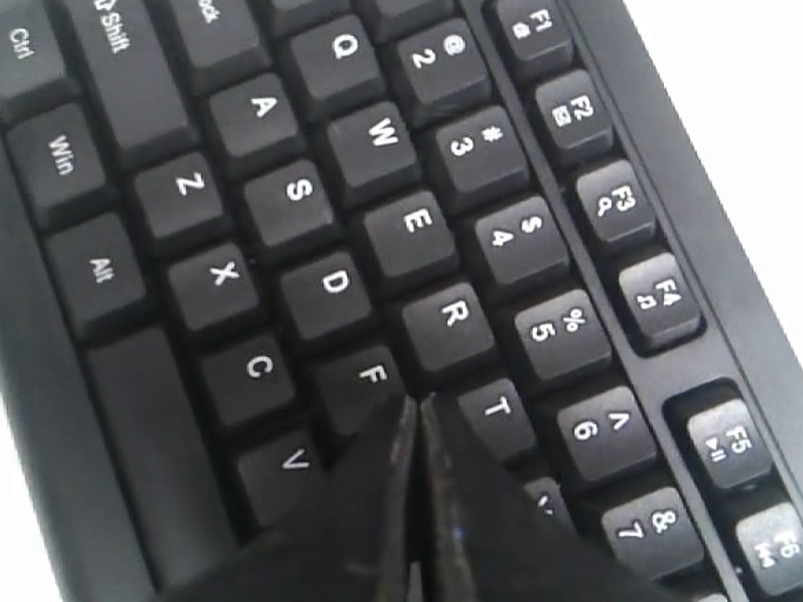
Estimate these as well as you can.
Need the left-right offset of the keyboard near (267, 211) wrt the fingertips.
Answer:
Compared with the fingertips, the keyboard near (267, 211) sits off to the side by 28 mm left.
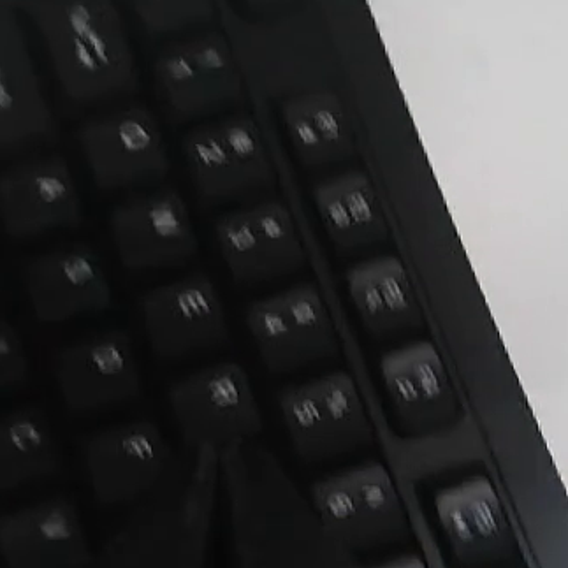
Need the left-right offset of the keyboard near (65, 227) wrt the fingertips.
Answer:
Compared with the fingertips, the keyboard near (65, 227) sits off to the side by 29 mm left.
